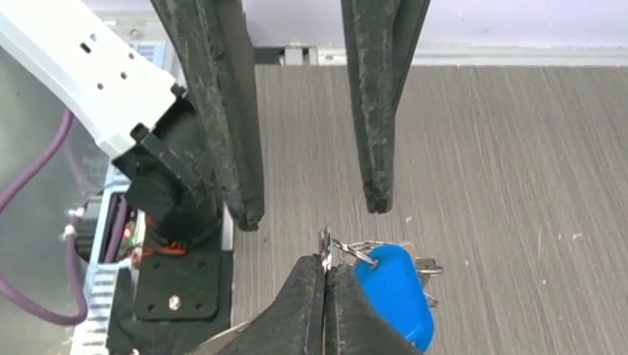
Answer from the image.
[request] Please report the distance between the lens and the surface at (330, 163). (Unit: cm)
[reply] Roughly 58.7 centimeters
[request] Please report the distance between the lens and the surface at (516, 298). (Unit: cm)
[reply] Roughly 49.8 centimeters
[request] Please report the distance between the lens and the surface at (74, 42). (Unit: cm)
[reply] Roughly 38.8 centimeters
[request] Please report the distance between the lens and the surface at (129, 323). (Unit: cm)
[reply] Roughly 46.9 centimeters
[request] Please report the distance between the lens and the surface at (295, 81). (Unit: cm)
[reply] Roughly 66.0 centimeters
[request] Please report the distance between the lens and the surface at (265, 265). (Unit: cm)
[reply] Roughly 51.3 centimeters
